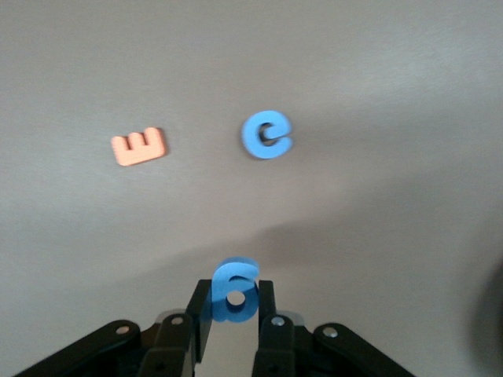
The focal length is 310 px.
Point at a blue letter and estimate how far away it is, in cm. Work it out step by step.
Pixel: (278, 129)
Opposite edges: (264, 110), (268, 158)
Size in pixels = √((268 − 264)² + (158 − 110)²) = 48 px
Physical size ≈ 3.2 cm
Depth = focal length × physical size ÷ size in pixels = 310 × 3.2 ÷ 48 = 20.7 cm
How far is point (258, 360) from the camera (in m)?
0.089
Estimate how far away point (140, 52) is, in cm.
20.2
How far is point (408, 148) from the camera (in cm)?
21.6
